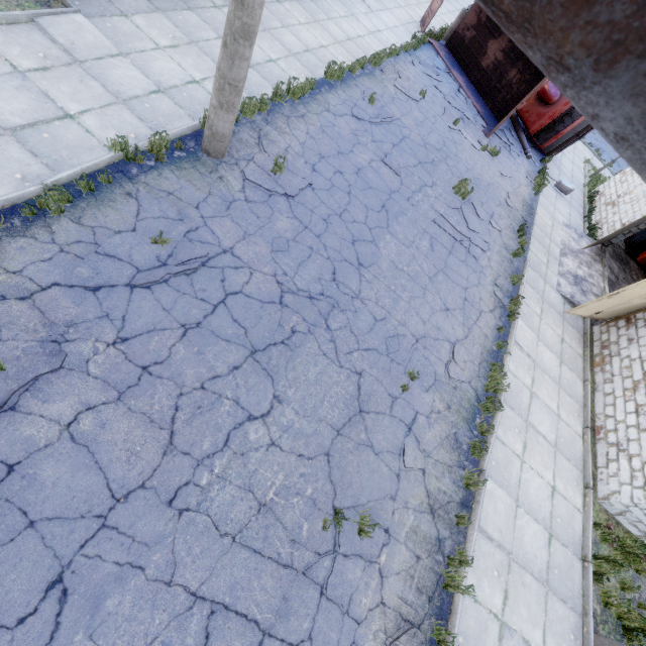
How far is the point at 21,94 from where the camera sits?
5.21 meters

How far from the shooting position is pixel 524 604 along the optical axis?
225 inches

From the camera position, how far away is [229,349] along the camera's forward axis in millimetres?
5121

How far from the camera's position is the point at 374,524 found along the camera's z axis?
458 cm

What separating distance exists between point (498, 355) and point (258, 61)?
10100 mm

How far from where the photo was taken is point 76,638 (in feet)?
10.5

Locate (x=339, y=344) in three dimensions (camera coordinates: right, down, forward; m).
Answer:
(0.32, 0.41, 6.15)

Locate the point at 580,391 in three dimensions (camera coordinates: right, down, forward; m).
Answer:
(7.57, 2.00, 9.48)

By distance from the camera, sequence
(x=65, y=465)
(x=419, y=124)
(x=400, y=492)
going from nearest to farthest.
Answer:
(x=65, y=465) → (x=400, y=492) → (x=419, y=124)

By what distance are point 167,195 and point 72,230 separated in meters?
1.62

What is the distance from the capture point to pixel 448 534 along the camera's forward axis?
558 cm

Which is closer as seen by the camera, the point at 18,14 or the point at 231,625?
the point at 231,625

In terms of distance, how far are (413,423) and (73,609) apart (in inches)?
207

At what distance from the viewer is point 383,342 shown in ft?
21.9

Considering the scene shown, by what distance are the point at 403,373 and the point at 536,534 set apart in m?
4.16

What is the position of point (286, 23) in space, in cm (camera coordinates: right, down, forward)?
(-117, -952, 1027)

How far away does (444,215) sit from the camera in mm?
9891

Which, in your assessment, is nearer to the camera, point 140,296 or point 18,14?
point 140,296

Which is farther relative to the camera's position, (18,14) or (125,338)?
(18,14)

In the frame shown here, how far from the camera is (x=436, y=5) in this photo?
1544 cm

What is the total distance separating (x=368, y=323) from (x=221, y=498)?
4.07 meters

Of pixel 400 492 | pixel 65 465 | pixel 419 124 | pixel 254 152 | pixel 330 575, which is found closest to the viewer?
pixel 65 465

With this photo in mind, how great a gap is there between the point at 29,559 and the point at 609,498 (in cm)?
1080
